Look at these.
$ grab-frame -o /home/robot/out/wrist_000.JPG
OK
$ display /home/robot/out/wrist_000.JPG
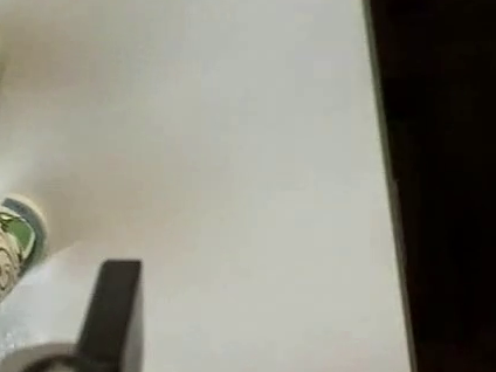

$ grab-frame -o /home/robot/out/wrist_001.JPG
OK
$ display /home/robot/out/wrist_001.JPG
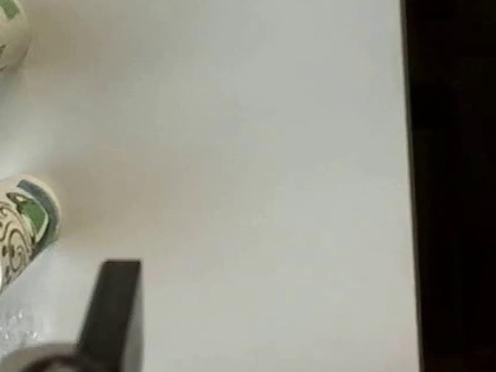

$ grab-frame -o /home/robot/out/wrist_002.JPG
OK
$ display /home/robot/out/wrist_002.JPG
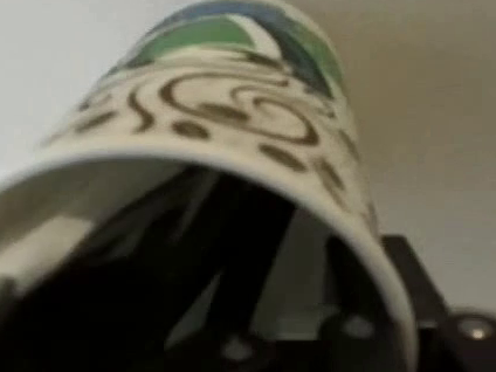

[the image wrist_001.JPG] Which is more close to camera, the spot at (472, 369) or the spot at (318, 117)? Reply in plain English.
From the camera's viewpoint, the closer of the spot at (472, 369) and the spot at (318, 117) is the spot at (318, 117).

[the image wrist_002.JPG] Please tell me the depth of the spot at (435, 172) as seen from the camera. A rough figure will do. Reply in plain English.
Measured from the camera, the spot at (435, 172) is 0.24 m away.

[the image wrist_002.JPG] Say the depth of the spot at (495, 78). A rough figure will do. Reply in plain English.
The depth of the spot at (495, 78) is 0.22 m.

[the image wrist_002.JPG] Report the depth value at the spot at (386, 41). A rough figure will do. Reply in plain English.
The depth at the spot at (386, 41) is 0.23 m.

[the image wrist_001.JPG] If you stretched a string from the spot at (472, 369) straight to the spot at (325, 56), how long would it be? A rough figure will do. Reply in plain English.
Measured in 3D, the distance from the spot at (472, 369) to the spot at (325, 56) is 0.62 m.

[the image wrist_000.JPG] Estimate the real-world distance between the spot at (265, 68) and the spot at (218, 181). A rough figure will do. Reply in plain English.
A straight line from the spot at (265, 68) to the spot at (218, 181) would be 0.09 m long.

